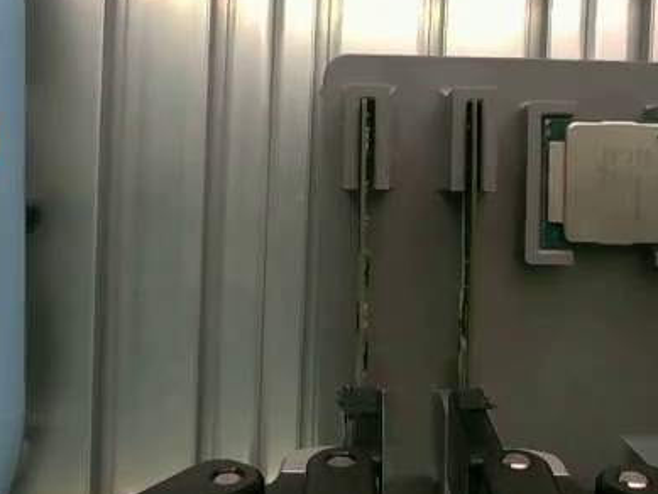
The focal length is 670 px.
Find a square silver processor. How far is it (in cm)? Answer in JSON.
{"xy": [616, 168], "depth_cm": 23.4}
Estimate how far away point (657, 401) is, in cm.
25.1
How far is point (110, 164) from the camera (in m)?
0.252
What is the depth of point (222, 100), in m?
0.254
